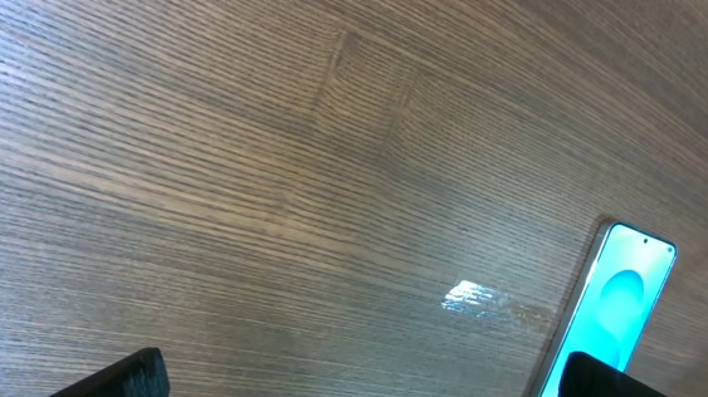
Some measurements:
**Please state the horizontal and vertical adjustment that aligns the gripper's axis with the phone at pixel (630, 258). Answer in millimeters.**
Right: 166 millimeters and down: 59 millimeters

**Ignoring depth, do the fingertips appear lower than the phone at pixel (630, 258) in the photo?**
Yes

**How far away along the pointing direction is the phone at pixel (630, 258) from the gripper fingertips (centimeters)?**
15.3 centimeters

